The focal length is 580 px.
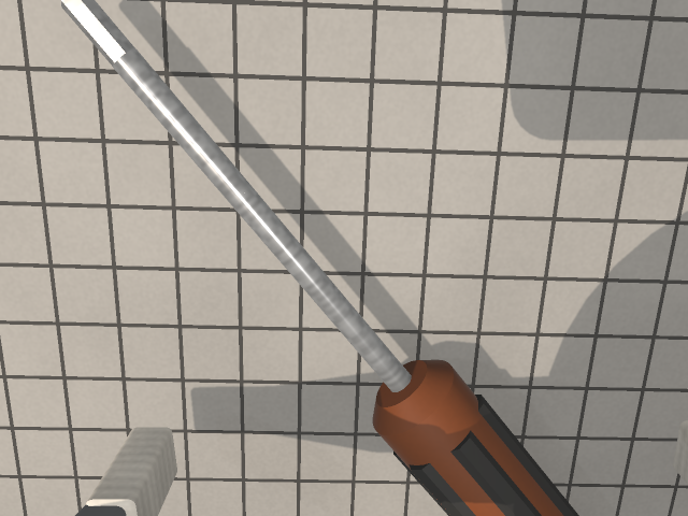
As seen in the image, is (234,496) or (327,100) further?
(234,496)

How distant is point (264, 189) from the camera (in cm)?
9.3

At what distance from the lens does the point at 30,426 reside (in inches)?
4.11

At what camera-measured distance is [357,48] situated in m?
0.087

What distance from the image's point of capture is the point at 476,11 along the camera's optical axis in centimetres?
8.6

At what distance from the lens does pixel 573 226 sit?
96 mm

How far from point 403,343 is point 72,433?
0.062 meters

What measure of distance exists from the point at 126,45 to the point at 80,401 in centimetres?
6.3

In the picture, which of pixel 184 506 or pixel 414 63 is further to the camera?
pixel 184 506

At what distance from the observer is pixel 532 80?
8.9cm

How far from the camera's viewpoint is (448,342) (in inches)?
3.99

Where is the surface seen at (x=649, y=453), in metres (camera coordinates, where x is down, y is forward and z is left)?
(0.037, 0.109, -0.058)

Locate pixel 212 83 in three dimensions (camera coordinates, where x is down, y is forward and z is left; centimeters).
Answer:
(-2.7, 8.8, 2.0)

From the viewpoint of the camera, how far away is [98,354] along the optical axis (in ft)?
0.330

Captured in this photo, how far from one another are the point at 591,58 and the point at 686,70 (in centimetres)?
1.5

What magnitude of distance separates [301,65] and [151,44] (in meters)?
0.023
